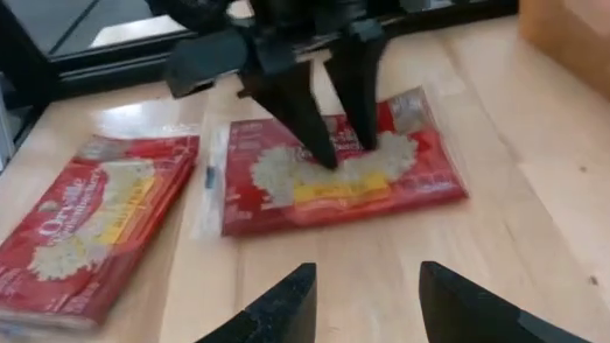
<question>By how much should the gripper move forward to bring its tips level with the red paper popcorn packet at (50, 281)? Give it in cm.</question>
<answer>9.6cm</answer>
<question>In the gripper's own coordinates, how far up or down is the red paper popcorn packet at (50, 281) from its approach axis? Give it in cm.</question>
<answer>down by 6.1cm</answer>
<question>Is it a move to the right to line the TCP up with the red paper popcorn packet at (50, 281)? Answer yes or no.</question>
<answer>no</answer>
